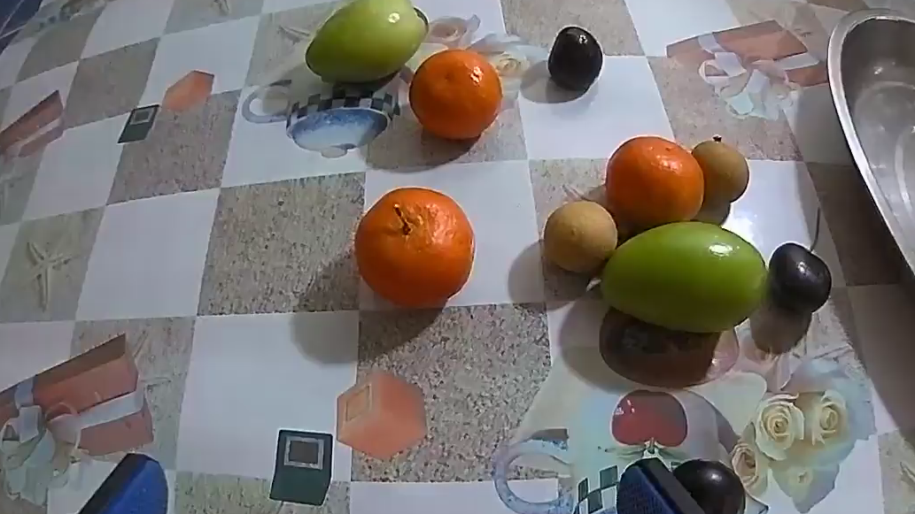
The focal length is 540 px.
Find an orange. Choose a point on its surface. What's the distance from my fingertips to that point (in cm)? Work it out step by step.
Where the fingertips would meet: at (386, 440), depth ~ 13.1 cm
Orange: at (414, 241), depth ~ 17.0 cm
Ahead = object depth - fingertip depth = 17.0 - 13.1 = 3.9 cm
Right of the fingertips ~ 0.9 cm
Down from the fingertips ~ -5.3 cm
Straight-line distance = sqrt(ahead**2 + right**2 + down**2) = sqrt(3.9**2 + 0.9**2 + (-5.3)**2) = 6.6 cm
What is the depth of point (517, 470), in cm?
16.5
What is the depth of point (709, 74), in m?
0.214
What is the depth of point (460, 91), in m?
0.197
